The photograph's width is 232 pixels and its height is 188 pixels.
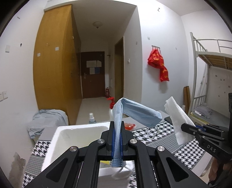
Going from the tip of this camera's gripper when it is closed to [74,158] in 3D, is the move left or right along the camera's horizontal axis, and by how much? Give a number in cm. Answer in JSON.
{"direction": "left", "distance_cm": 3.3}

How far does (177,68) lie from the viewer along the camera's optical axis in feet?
5.180

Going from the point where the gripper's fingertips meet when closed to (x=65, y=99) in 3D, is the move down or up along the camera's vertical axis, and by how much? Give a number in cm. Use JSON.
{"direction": "up", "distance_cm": 4.8}

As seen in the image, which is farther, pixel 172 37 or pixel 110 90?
pixel 110 90

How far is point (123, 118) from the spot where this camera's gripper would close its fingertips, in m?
0.501

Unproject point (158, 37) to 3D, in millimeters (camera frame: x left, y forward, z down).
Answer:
(-820, 1268, -1219)

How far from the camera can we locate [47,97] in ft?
3.766

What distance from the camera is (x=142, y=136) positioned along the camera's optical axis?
428mm

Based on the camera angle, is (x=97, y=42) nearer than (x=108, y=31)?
No

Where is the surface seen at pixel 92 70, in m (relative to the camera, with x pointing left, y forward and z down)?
(1.022, 3.593, -1.300)

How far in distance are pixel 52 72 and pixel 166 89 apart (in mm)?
2114

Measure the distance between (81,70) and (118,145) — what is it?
392.3 centimetres

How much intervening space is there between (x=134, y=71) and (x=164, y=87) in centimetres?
69.1

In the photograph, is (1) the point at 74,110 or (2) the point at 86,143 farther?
(1) the point at 74,110

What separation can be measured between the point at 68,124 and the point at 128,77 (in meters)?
1.549

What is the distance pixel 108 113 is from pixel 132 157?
2.370 metres

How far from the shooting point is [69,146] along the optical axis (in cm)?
23.4

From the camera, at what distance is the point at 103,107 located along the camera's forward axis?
283.0cm

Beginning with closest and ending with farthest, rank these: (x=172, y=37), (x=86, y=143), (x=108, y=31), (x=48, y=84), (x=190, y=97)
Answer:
1. (x=86, y=143)
2. (x=48, y=84)
3. (x=172, y=37)
4. (x=190, y=97)
5. (x=108, y=31)

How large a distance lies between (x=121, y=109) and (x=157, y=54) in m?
1.548

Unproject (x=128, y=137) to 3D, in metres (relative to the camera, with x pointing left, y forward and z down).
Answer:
(-0.012, 0.089, 0.039)

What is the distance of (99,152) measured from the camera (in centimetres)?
7.0

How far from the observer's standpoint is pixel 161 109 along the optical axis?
172.9cm

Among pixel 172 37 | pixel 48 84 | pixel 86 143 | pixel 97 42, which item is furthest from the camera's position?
pixel 97 42

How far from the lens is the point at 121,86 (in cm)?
285.6

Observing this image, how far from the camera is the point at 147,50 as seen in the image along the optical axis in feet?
4.236

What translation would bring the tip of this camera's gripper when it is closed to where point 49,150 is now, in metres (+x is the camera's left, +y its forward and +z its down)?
(0.155, 0.007, 0.079)
